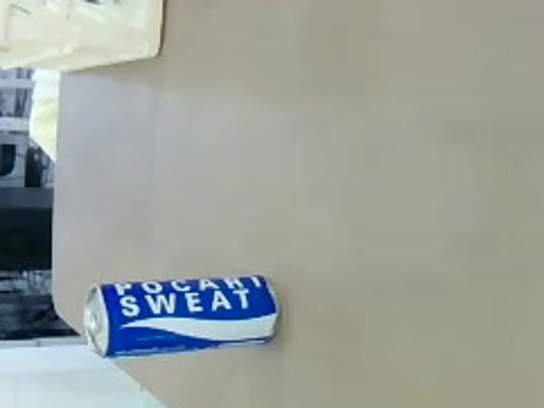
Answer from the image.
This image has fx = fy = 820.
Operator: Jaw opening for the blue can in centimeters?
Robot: 5 cm
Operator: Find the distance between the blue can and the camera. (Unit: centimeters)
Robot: 51 cm
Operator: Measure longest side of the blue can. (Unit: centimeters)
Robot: 13 cm
